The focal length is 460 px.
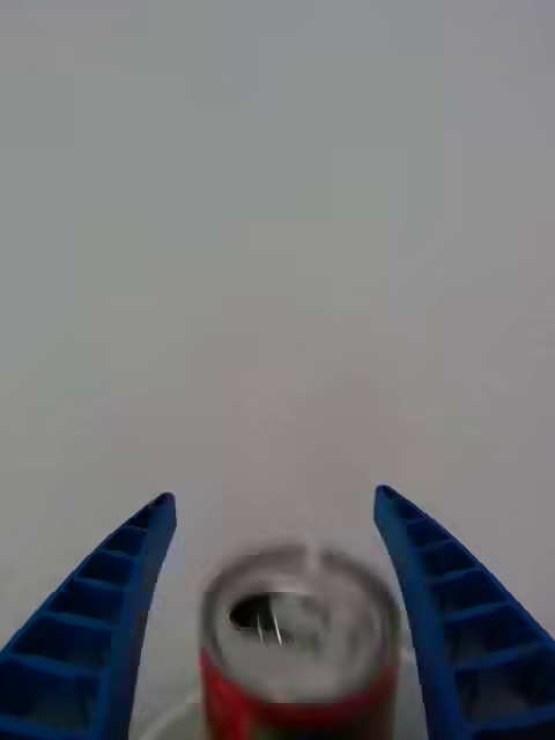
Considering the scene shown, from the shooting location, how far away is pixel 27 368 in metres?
0.289

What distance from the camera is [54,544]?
302mm

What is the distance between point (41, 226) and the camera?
0.905ft

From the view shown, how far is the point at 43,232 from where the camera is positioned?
27.6 centimetres
